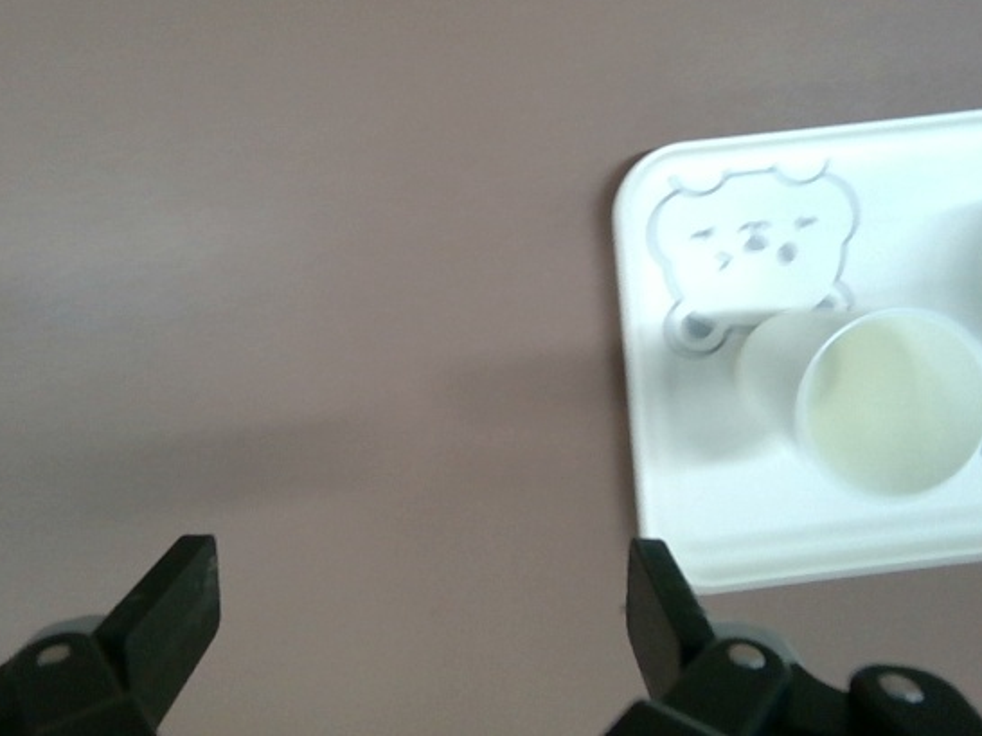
(1) What's the left-right and up-down distance between where the gripper is pointing and the tray at (910,213)? Tell me briefly.
Solution: 22.9 centimetres to the right and 9.5 centimetres up.
(2) Along the gripper's pointing direction, would the tray at (910,213) lie beyond a 10 centimetres advance?
Solution: yep
